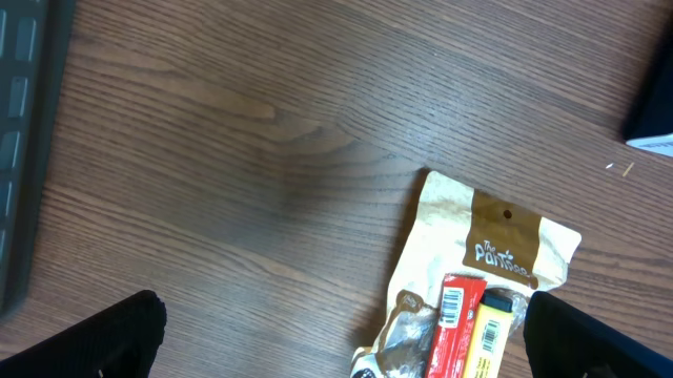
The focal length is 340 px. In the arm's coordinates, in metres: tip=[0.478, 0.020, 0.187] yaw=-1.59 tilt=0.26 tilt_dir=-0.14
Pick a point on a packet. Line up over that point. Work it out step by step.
Packet: at (482, 239)
Spot straight below the gripper: (330, 184)
Offset right in the picture ≈ 0.118 m
Offset up in the picture ≈ -0.038 m
Picture right, in the arm's axes = (cos(yaw), sin(yaw)) = (cos(-1.59), sin(-1.59)) = (-0.019, -1.000)
Picture up, in the arm's axes = (-sin(yaw), cos(yaw)) = (1.000, -0.019)
Move = offset right × picture right + offset up × picture up = 0.118 × (-0.019, -1.000) + (-0.038) × (1.000, -0.019) = (-0.040, -0.117) m
Target = tip + move = (0.478, 0.020) + (-0.040, -0.117) = (0.438, -0.097) m
Length of the move = √((-0.040)² + (-0.117)²) = 0.124 m
Lined up before the move (within 0.02 m)? 0.124 ≥ 0.02, so no
